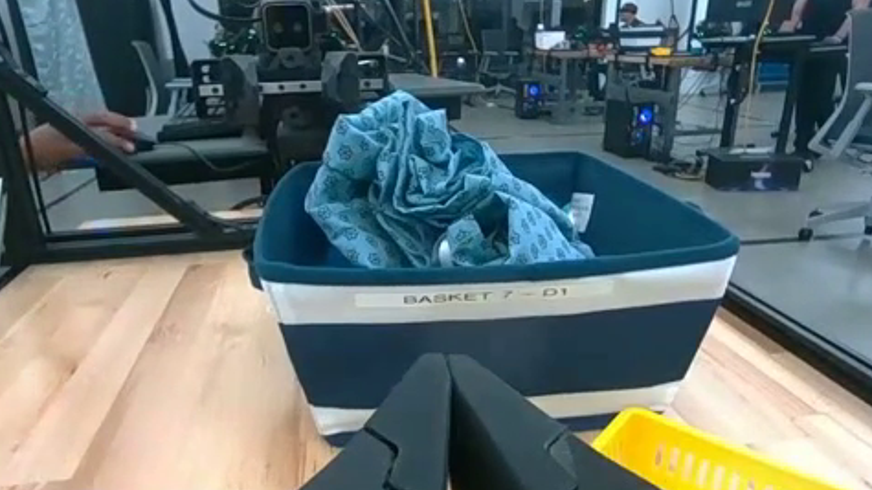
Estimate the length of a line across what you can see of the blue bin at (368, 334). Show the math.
Actual span ≈ 25.8 cm
Edges: (270, 300), (730, 279)
Apparent span = √((730 - 270)² + (300 - 279)²) = 460 px
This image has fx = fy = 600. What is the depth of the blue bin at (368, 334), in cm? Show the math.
Depth = focal length × actual span / apparent span = 600 × 25.8 / 460 = 33.7 cm
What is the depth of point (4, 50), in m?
0.639
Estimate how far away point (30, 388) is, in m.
0.461
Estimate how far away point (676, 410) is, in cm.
41.1
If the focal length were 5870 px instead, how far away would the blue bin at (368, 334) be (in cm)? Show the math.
Depth = focal length × actual span / apparent span = 5870 × 25.8 / 460 = 329.2 cm
